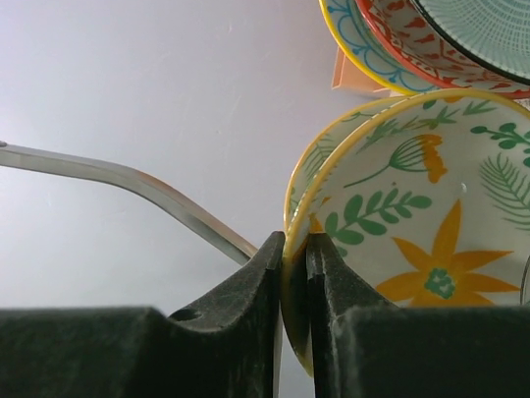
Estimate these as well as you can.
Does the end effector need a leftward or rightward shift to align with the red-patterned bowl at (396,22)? right
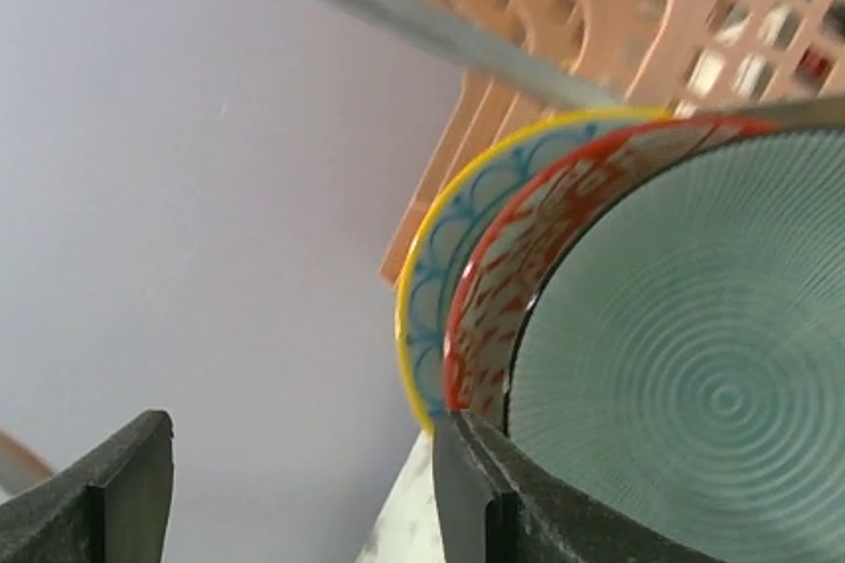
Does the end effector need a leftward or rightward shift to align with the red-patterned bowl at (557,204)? right
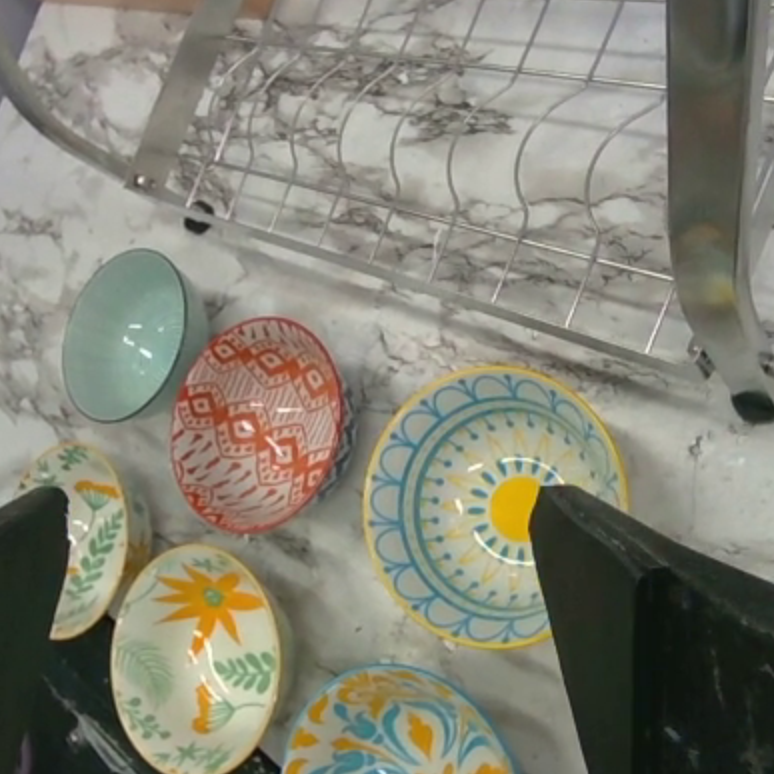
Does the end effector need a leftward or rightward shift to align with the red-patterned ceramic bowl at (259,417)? left
